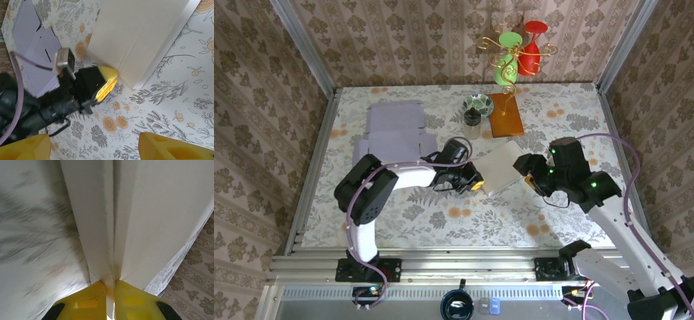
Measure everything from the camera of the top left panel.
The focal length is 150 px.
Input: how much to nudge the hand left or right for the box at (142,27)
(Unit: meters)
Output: 0.079 m to the right
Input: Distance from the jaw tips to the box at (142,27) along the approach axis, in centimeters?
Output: about 18.4 cm
